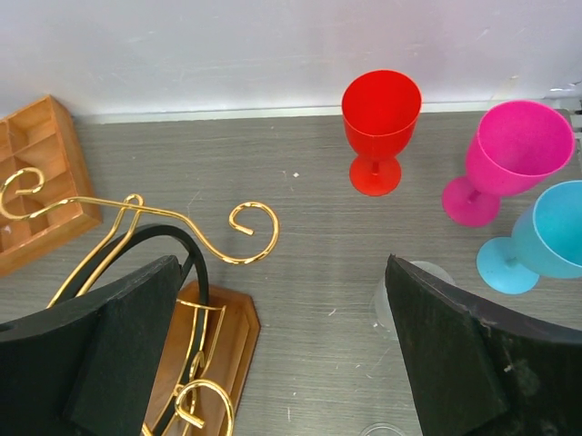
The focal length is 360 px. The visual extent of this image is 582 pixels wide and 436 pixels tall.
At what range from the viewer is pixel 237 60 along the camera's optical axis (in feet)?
1.688

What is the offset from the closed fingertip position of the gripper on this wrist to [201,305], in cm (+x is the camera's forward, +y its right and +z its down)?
(30.6, -10.6, 8.9)

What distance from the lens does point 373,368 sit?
44.2 cm

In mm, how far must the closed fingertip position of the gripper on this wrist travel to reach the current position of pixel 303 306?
345

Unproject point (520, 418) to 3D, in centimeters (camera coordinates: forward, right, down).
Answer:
(6.8, 4.5, 3.8)

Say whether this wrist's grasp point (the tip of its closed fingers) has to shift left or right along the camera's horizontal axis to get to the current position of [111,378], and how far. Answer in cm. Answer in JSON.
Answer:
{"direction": "left", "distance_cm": 4.4}

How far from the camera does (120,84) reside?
0.582 m

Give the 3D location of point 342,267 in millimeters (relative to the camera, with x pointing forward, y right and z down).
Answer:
(489, 77, 62)

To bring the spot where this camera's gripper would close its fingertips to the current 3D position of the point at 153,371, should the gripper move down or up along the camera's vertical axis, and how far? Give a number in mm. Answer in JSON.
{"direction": "down", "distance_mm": 34}

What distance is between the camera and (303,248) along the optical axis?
1.663 ft

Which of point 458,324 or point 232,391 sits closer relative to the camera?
point 458,324

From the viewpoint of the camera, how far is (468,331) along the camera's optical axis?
0.083 meters

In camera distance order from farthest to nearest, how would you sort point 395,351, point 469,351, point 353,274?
point 353,274 > point 395,351 > point 469,351

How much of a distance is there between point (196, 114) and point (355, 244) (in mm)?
352

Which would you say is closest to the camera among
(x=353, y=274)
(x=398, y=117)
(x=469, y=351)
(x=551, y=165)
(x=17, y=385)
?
(x=17, y=385)

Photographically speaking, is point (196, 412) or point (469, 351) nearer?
point (469, 351)

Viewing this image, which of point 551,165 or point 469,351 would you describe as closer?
point 469,351

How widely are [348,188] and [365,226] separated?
0.063 metres

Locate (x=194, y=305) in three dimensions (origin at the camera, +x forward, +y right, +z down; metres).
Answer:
(0.455, -0.117, 0.107)

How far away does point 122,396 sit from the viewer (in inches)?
3.91

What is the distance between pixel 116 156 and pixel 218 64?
0.244 meters

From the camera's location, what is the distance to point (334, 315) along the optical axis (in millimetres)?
470

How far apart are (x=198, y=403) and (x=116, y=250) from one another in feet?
0.909

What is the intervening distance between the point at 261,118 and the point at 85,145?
324 mm

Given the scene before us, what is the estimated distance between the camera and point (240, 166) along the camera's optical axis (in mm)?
567

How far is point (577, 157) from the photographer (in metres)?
0.490

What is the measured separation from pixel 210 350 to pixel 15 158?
0.470 m
